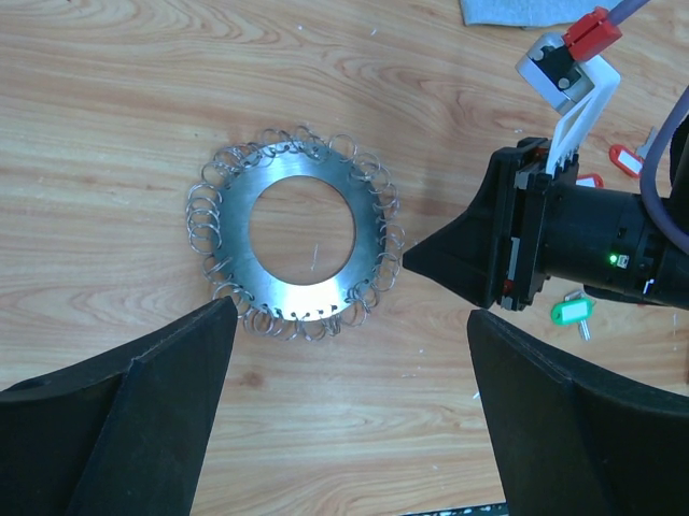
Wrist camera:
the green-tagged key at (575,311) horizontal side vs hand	right
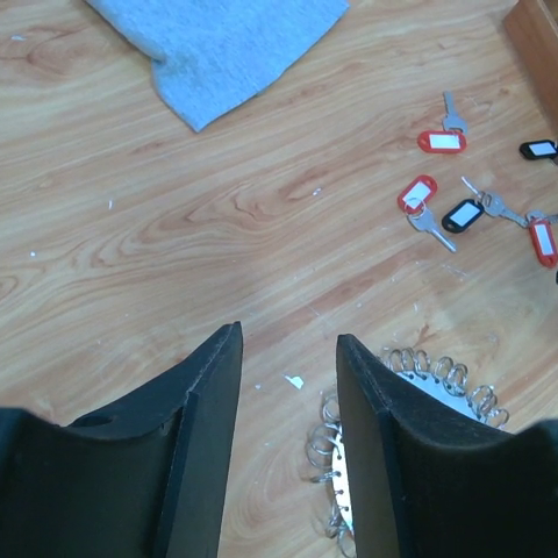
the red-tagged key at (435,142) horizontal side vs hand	right
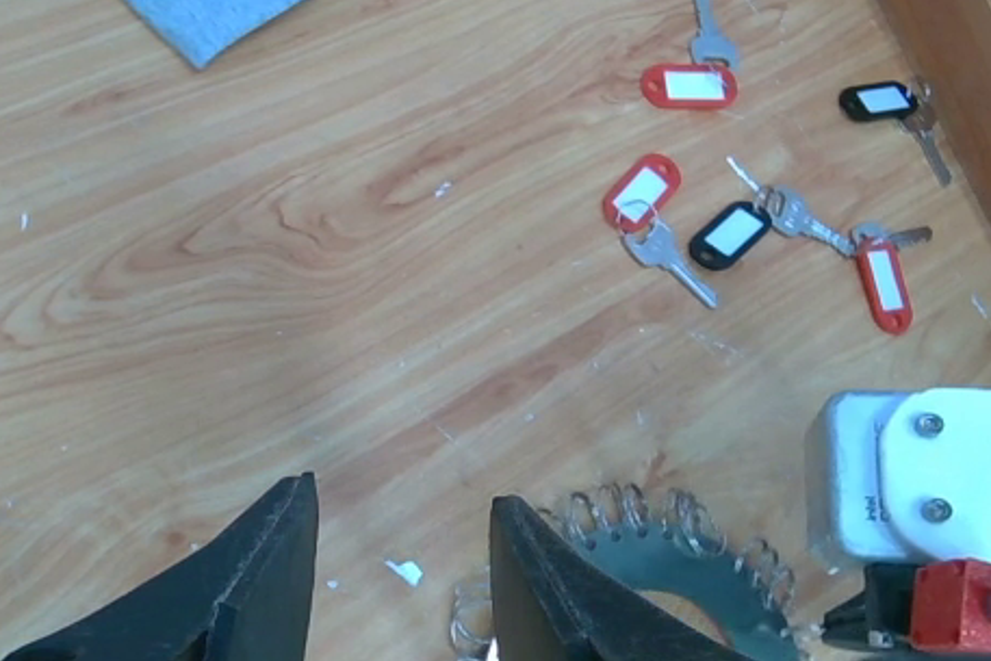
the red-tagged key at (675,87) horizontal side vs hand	right
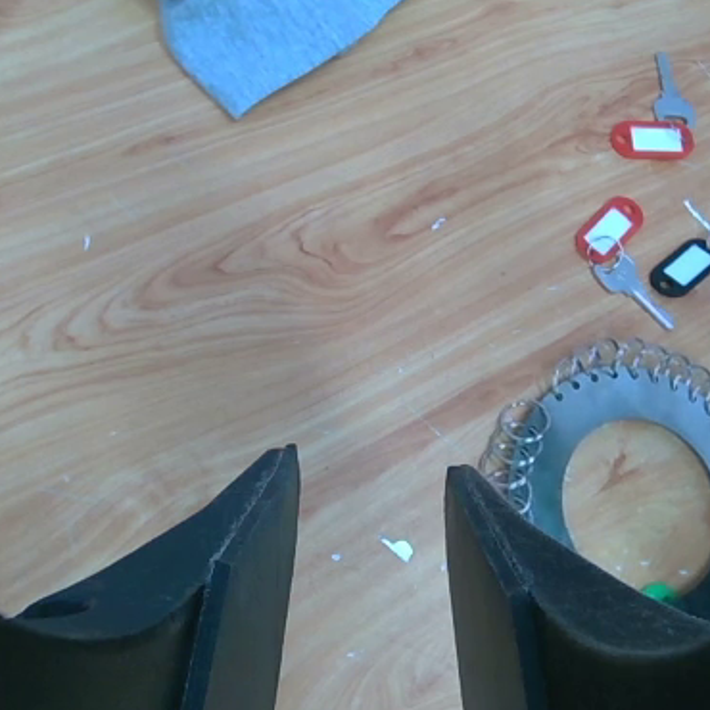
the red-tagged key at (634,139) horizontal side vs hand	right
